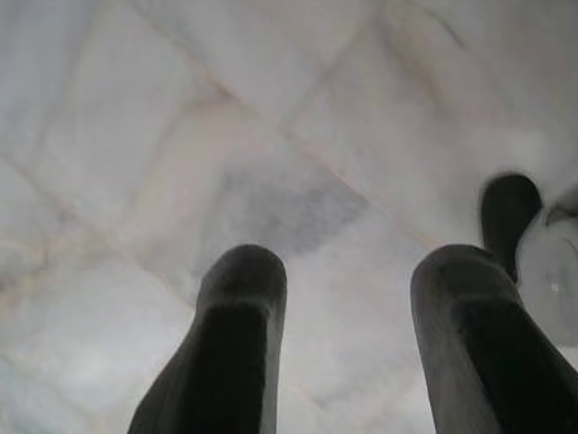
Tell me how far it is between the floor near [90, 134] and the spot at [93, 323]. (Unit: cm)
Approximately 23.0cm.
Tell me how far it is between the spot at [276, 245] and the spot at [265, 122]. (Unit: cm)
Approximately 13.7cm.
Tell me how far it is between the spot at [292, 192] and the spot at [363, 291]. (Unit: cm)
Approximately 13.7cm.
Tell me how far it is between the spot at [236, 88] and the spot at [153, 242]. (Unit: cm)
Approximately 20.4cm.
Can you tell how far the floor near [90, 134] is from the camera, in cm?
Approximately 63.3cm.
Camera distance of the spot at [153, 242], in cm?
Approximately 63.2cm.
